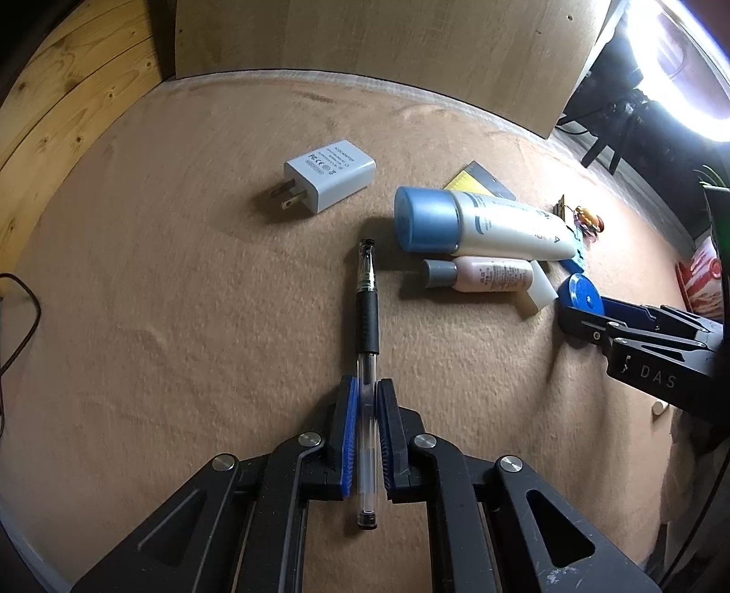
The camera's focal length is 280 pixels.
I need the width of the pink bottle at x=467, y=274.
~20 mm
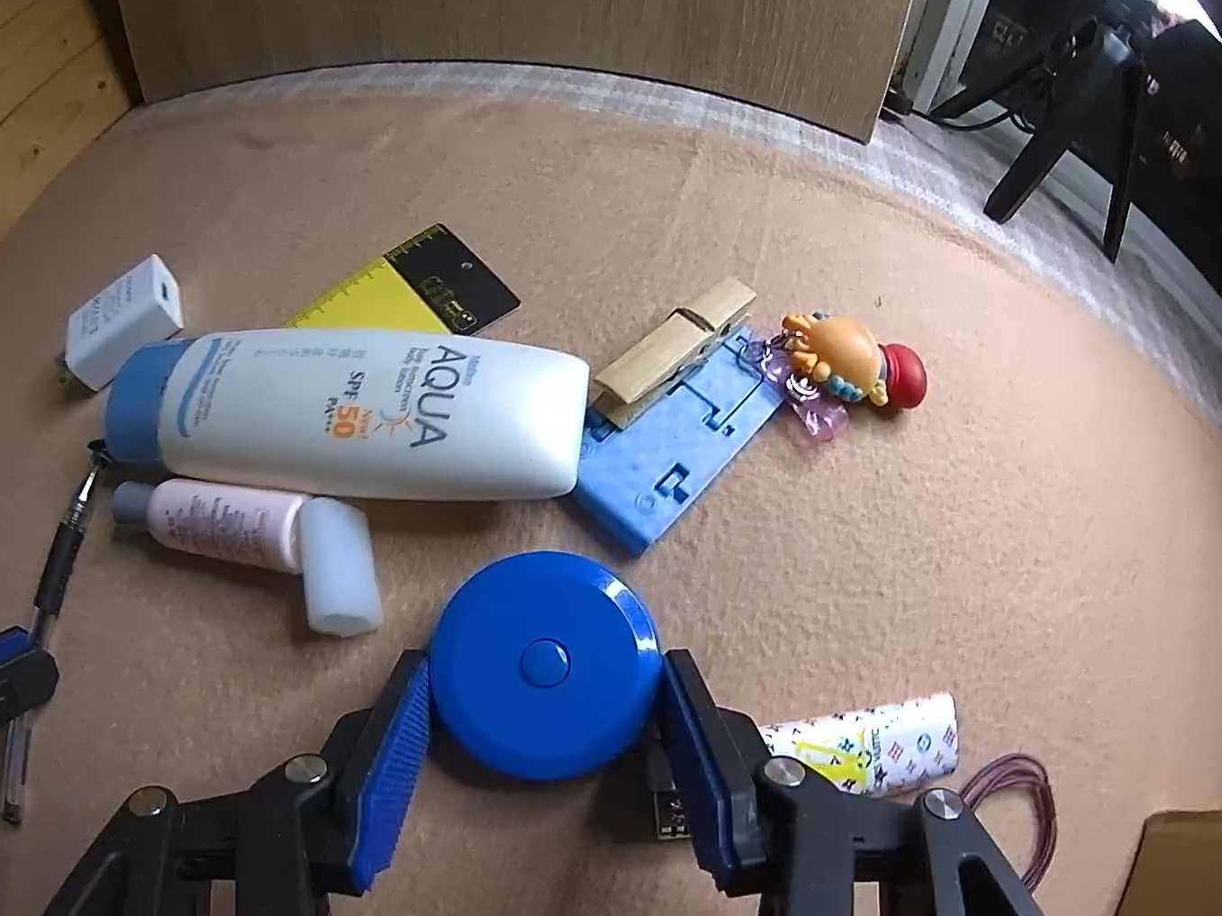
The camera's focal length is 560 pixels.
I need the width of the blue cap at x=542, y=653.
~48 mm
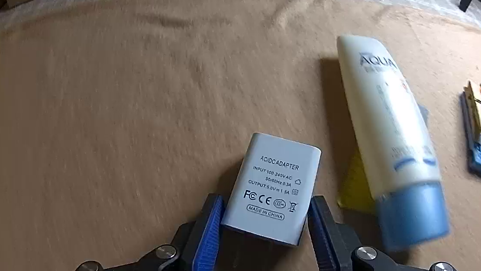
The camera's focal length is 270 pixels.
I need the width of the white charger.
~33 mm
